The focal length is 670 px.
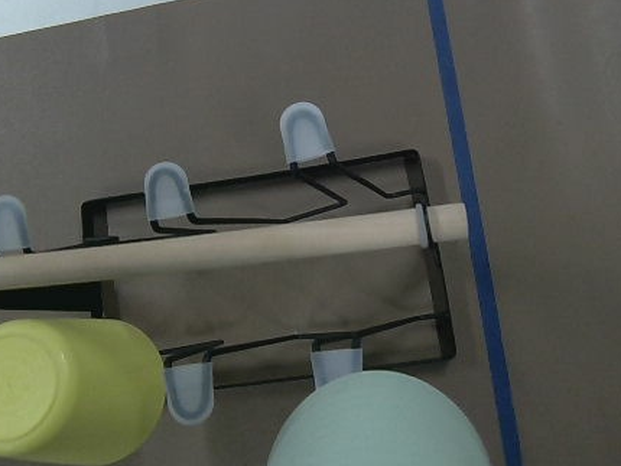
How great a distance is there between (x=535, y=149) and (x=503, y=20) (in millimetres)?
91

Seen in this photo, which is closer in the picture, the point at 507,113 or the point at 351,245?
the point at 351,245

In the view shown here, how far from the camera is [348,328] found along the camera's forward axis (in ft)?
1.444

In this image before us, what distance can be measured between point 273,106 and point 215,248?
0.197 m

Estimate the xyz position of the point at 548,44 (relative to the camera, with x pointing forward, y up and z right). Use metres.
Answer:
(0.438, 0.126, 0.158)

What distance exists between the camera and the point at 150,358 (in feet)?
1.122

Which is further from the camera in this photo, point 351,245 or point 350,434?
point 351,245

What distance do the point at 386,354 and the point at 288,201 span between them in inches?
4.78

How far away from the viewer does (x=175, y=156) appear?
476mm

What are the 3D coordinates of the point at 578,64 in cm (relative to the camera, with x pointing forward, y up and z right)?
(43.4, 11.2, 17.7)

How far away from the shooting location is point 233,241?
29.5 cm

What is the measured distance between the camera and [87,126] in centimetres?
48.9

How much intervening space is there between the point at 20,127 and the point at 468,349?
357mm

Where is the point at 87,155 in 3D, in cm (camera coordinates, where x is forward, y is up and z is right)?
(48.7, 5.7, -16.1)

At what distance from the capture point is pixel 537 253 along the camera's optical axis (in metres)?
0.428

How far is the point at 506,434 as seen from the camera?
0.421 m

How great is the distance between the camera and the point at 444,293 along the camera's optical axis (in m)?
0.435

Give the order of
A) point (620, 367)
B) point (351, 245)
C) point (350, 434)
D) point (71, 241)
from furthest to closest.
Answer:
point (71, 241) → point (620, 367) → point (351, 245) → point (350, 434)

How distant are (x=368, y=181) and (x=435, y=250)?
64 millimetres

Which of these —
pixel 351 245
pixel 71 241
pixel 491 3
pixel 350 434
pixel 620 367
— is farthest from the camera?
pixel 71 241

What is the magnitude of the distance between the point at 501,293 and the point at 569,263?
0.047 m

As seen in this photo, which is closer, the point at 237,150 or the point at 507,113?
the point at 507,113

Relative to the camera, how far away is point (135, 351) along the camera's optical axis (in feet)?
1.085
